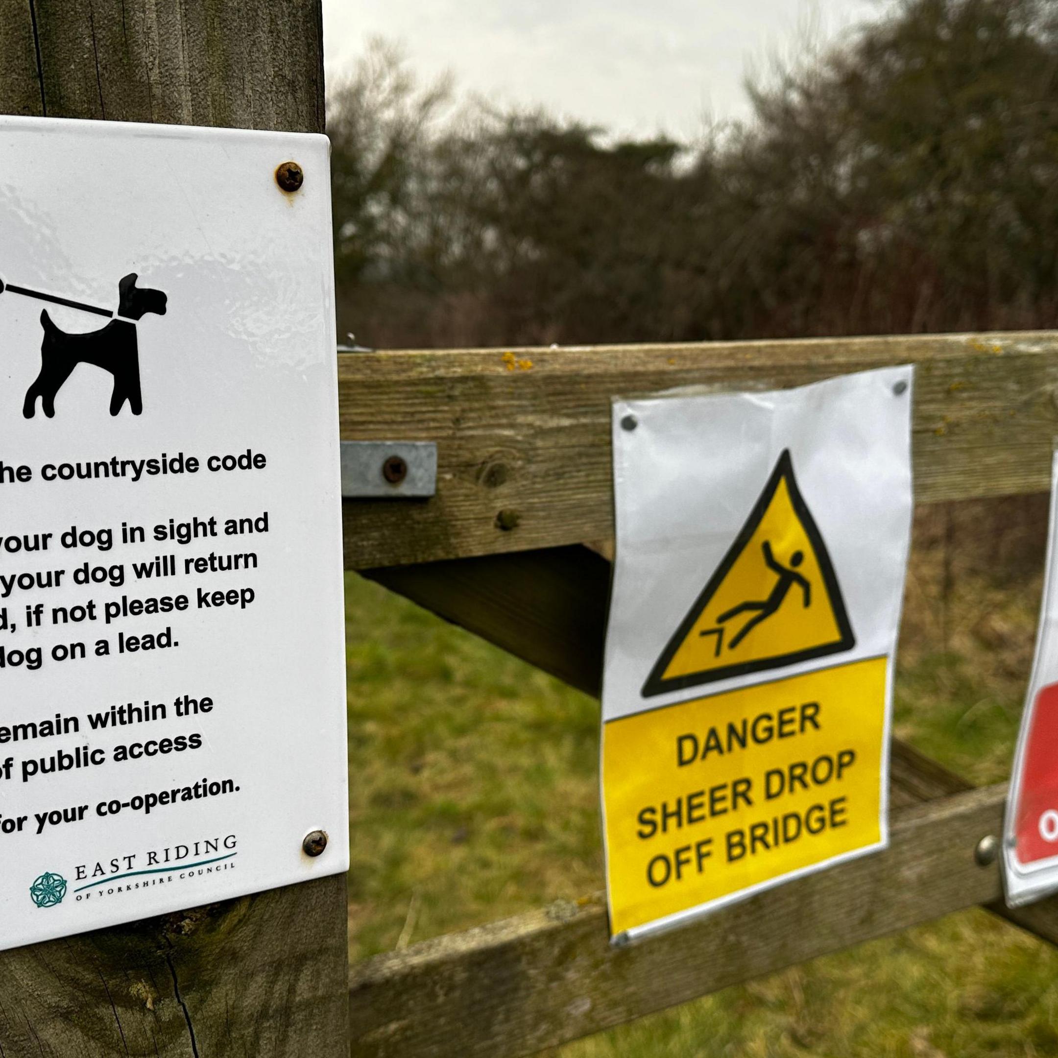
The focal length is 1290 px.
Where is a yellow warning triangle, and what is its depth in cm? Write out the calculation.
Position in the image: (760, 599)
Edge pixels: (649, 697), (814, 520)
Span in the image = √((814 - 649)² + (697 - 520)²) = 242 px
Physical span ≈ 12.8 cm
Depth = focal length · physical span / span in the image = 1290 · 12.8 / 242 = 68.2 cm
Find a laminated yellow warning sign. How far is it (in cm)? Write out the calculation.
Position in the image: (752, 638)
Edge pixels: (696, 915), (797, 390)
Span in the image = √((797 - 696)² + (915 - 390)²) = 535 px
Physical span ≈ 28.4 cm
Depth = focal length · physical span / span in the image = 1290 · 28.4 / 535 = 68.5 cm
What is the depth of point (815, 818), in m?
0.73
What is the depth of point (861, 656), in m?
0.73
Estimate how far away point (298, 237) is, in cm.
45.1
